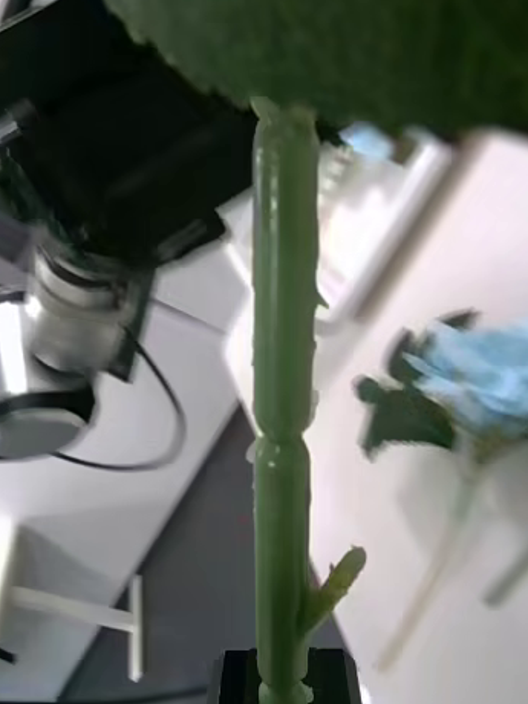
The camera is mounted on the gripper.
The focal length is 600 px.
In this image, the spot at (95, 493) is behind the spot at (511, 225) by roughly 2.28 m.
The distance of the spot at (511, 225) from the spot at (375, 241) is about 0.17 m.
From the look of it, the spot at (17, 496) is 2.73 m from the camera.
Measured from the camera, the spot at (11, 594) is 2.68 m away.
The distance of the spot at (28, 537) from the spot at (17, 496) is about 0.23 m.
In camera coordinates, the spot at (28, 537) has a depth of 2.81 m.
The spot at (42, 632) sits 2.91 m from the camera.
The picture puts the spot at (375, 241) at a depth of 0.68 m.
